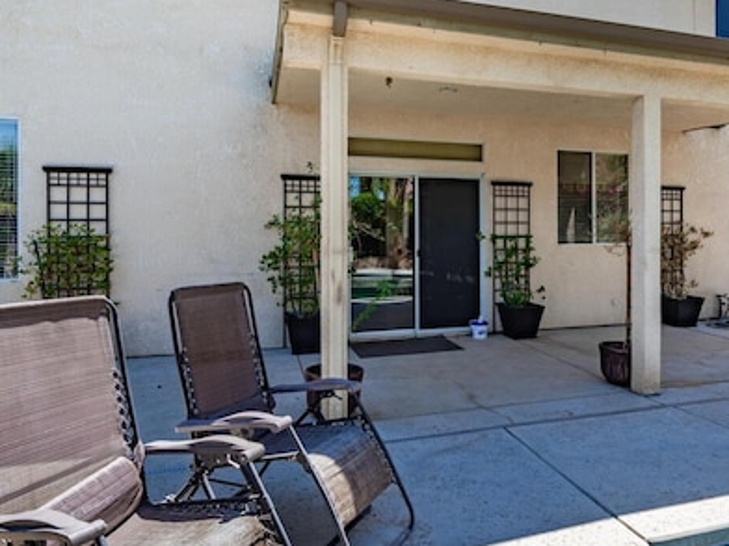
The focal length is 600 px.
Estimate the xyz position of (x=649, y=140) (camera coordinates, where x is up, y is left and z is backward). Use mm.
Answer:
(1195, -2574, -5005)

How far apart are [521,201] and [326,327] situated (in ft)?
15.6

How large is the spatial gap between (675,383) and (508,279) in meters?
3.07

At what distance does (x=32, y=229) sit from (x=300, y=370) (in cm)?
334

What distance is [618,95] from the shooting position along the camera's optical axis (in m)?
4.95

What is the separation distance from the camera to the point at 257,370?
375 centimetres

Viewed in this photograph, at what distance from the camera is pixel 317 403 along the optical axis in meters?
3.85

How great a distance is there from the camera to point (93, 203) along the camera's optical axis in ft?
23.4

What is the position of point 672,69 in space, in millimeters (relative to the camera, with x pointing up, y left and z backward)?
(1837, -2779, -4944)

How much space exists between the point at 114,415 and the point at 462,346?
532 centimetres

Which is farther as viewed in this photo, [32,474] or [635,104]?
[635,104]

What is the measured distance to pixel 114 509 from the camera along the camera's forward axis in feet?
8.36

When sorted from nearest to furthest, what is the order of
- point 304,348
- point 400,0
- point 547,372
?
point 400,0
point 547,372
point 304,348

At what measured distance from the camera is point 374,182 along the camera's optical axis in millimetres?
7882

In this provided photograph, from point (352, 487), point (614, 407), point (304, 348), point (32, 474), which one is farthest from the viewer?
point (304, 348)

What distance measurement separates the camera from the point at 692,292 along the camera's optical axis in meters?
8.99

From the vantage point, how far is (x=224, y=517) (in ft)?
8.23

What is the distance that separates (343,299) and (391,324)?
372cm

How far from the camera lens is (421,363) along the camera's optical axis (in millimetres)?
6679

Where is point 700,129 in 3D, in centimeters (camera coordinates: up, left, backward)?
(223, -522, -852)

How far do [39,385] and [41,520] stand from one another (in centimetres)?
70

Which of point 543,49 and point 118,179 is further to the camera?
point 118,179

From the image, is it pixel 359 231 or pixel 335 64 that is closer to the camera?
pixel 335 64
